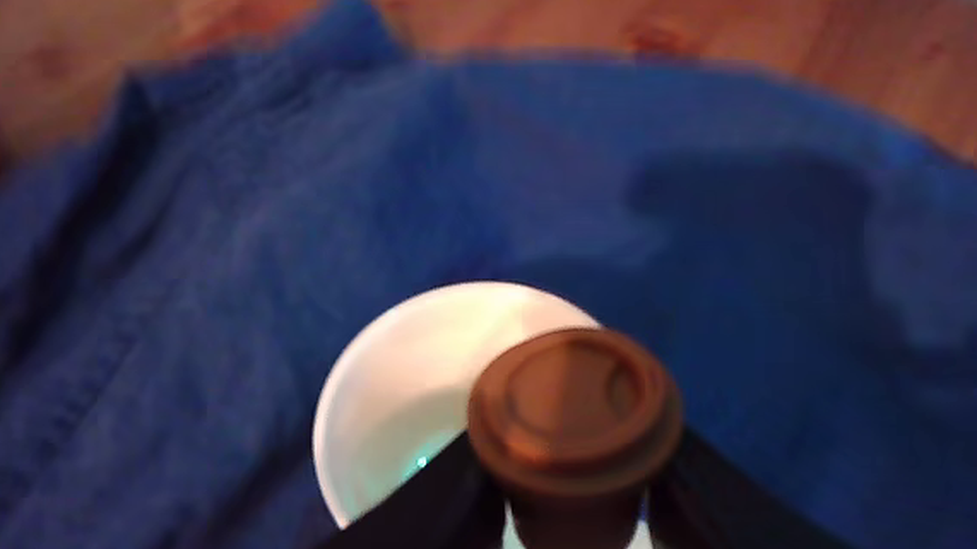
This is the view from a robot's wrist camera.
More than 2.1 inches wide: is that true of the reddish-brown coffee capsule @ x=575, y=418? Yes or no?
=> No
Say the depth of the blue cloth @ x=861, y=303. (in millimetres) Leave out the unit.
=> 298
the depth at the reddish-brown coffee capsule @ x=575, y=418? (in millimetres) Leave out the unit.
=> 102
